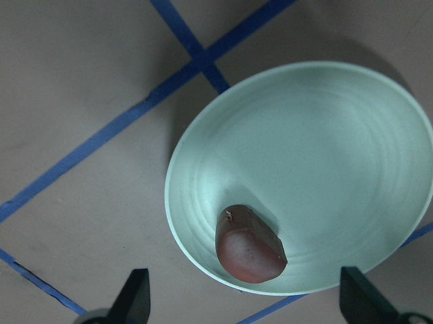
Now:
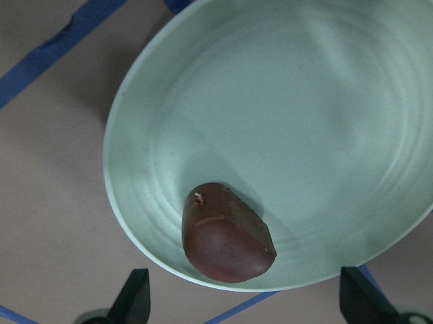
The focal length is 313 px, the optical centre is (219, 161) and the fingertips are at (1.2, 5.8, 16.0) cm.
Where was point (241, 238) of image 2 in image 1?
[260, 245]
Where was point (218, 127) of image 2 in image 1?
[243, 163]
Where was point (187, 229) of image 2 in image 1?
[219, 238]
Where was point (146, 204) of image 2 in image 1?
[189, 219]
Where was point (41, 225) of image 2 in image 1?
[110, 233]
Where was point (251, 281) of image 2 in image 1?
[268, 286]
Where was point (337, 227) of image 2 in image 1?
[339, 245]
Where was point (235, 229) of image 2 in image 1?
[255, 238]
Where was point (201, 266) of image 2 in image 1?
[229, 268]
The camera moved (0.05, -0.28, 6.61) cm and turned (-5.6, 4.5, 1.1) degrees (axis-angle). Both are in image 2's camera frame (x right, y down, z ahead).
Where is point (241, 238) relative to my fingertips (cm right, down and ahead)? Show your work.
Match in image 1: (260, 245)
Lens distortion: small
Corrected for the turn = (260, 245) rotated by (5.6, -4.5, -1.1) degrees = (236, 212)
Parallax in y = 212 - 238 = -26 px
Pixels from centre = 212 - 161 = 51 px
Depth = (focal length * move down - pixels from centre * move ahead) / parallax = (313 * (-0.28) - 51 * 6.61) / (-26) = (-87.64 - 337.11) / (-26) = -424.75 / (-26) = 16.3 cm
Right of the camera = (x - centre x) * depth / focal length = (241 - 219) * 16.3 / 313 = 1.1 cm
Down from the camera = (y - centre y) * depth / focal length = (238 - 161) * 16.3 / 313 = 4.0 cm
From the fingertips = (right, down, depth) - fingertips = (1.1, 4.0, 16.3) - (1.2, 5.8, 16.0) = (-0.1, -1.8, 0.3) cm
Between the fingers? no
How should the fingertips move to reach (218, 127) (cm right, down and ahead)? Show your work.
Match in image 1: (243, 163)
Lens distortion: small
Corrected for the turn = (243, 163) rotated by (5.6, -4.5, -1.1) degrees = (218, 132)
Parallax in y = 132 - 127 = 5 px, too small to triangulate
Depth by eye ~ 17.3 cm
Right of the camera = (x - centre x) * depth / focal length = (218 - 219) * 17.3 / 313 = -0.1 cm
Down from the camera = (y - centre y) * depth / focal length = (127 - 161) * 17.3 / 313 = -1.9 cm
From the fingertips = (right, down, depth) - fingertips = (-0.1, -1.9, 17.3) - (1.2, 5.8, 16.0) = (-1.3, -7.7, 1.3) cm
Between the fingers? no
